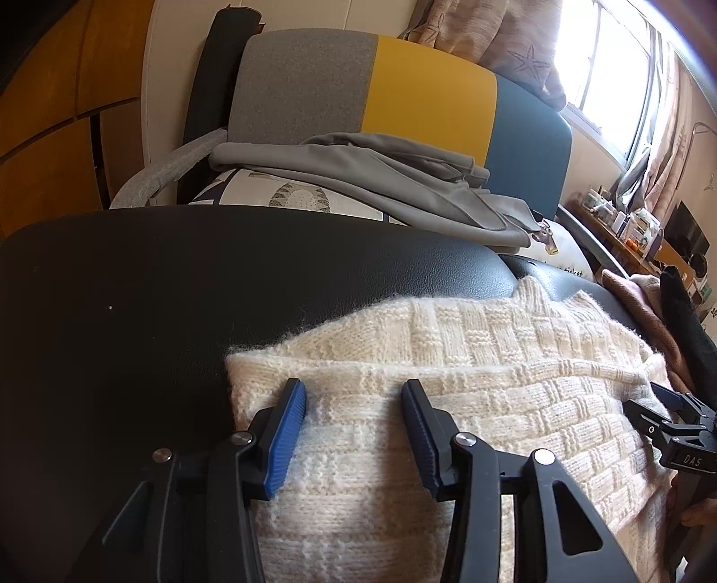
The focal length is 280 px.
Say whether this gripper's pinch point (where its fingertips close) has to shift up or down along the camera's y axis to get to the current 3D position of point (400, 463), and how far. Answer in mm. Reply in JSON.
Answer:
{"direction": "down", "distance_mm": 24}

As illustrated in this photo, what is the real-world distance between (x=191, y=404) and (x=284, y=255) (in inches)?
5.36

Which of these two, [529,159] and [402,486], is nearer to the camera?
[402,486]

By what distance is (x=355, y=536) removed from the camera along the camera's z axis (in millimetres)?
75

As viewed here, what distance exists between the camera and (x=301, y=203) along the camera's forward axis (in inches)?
18.61

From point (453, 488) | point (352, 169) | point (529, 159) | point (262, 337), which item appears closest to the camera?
point (453, 488)

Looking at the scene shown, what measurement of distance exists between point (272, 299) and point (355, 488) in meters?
0.13

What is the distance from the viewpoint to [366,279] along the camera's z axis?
8.25 inches

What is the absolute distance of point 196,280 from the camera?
17.7 cm

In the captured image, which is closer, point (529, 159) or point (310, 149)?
point (310, 149)

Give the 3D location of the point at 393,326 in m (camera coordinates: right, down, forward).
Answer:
(0.022, 0.007, 0.149)

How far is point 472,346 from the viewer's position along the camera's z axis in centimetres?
15.4

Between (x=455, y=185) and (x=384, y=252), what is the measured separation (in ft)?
1.70

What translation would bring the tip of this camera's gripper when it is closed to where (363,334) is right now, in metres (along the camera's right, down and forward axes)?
(0.006, -0.024, 0.010)

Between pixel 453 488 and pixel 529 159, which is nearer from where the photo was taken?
pixel 453 488

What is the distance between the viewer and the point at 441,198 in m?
0.54

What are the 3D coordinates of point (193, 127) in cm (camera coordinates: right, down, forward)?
(-50.1, -58.5, 61.3)

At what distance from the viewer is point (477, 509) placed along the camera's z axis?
0.151ft

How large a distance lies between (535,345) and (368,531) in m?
0.16

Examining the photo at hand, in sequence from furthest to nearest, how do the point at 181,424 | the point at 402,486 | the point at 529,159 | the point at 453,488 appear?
the point at 529,159 > the point at 181,424 > the point at 402,486 > the point at 453,488

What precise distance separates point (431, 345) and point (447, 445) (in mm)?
80

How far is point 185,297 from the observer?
165 mm

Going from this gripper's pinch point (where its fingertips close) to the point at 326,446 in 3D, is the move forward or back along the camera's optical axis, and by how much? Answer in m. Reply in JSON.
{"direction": "back", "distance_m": 0.032}

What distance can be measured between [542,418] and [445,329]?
0.260 ft

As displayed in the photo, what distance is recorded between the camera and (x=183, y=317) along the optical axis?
0.15m

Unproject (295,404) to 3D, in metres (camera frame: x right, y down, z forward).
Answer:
(-0.021, 0.034, 0.098)

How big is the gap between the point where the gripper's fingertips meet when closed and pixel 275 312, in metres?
0.07
